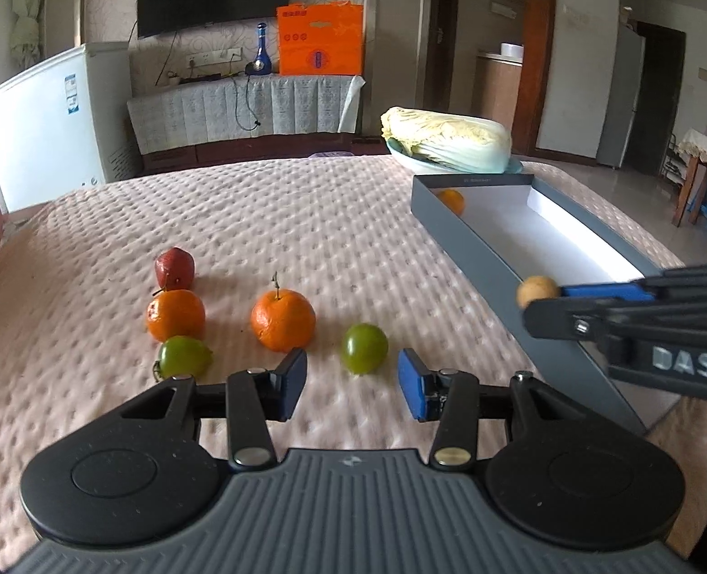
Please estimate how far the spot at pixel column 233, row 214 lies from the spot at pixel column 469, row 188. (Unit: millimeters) About 259 millimeters
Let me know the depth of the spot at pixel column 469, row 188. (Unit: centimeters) About 35.1 centimeters
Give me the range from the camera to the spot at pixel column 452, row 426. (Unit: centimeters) About 7.1 centimeters
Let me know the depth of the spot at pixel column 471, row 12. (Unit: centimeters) About 242.9 centimeters
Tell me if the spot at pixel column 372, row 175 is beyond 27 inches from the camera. No
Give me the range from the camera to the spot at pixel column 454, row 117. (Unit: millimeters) About 421 millimeters
